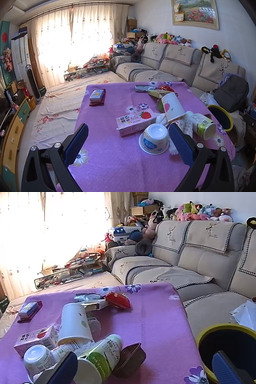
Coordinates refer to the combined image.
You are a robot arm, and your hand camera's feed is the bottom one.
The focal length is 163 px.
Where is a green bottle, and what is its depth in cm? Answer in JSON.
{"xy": [100, 359], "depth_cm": 21.5}
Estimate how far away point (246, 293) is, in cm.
105.8
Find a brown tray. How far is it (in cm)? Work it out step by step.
Pixel: (130, 359)
Edge pixels: (119, 352), (138, 368)
Apparent span = √((138 - 119)² + (368 - 352)²) = 25 px
Actual span ≈ 4.2 cm
Distance = focal length · actual span / apparent span = 163 · 4.2 / 25 = 27.4 cm
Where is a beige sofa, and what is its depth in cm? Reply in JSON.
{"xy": [199, 266], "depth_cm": 148.1}
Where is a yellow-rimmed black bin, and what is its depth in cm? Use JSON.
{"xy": [236, 349], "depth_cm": 46.6}
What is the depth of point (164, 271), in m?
1.467
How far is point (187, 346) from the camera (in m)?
0.345
